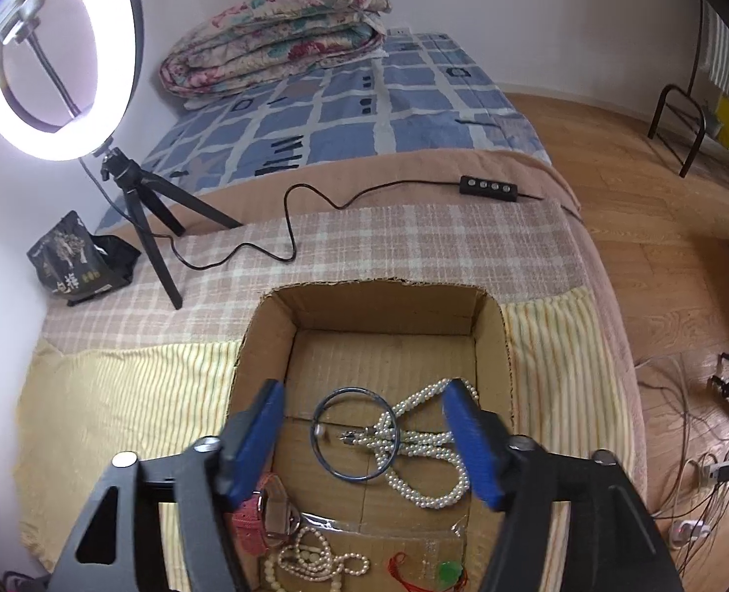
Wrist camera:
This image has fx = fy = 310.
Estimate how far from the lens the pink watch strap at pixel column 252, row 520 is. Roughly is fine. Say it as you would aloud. One hundred thirty-nine millimetres
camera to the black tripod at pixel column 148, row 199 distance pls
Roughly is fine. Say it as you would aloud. Two hundred ninety-five millimetres
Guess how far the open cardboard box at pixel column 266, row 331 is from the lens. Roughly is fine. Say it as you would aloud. Two hundred twenty-one millimetres
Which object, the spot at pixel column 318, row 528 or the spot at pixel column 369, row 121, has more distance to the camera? The spot at pixel column 369, row 121
